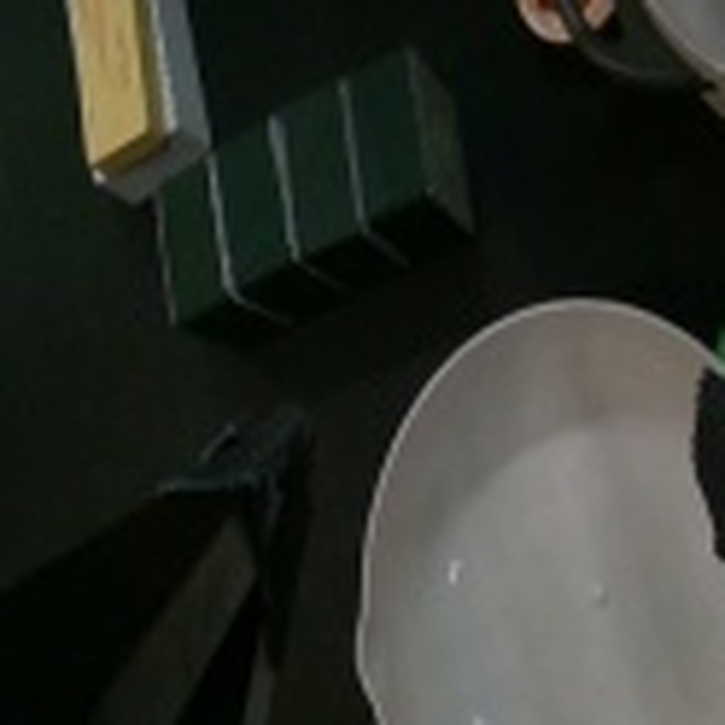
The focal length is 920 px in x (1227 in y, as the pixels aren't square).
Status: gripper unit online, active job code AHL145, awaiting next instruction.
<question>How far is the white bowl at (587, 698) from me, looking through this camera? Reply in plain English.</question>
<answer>It's 248 millimeters away.</answer>
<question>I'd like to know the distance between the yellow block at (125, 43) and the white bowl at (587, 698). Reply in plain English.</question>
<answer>It's about 219 millimeters.</answer>
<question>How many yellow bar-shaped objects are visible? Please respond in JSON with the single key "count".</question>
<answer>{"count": 1}</answer>
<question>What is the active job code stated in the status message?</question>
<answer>The active job code is AHL145.</answer>
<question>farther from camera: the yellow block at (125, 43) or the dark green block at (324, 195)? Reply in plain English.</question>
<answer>It would be the yellow block.</answer>
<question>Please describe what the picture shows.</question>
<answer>The picture shows a dark surface holding a pale, rounded vessel, a dark green block with light stripes, and a yellow and grey bar, with a dark gripper at the lower left and part of another container at the upper right.</answer>
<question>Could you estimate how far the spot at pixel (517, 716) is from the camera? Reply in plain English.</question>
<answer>255 millimeters, roughly.</answer>
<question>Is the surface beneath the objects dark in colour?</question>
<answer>Yes, the surface is dark.</answer>
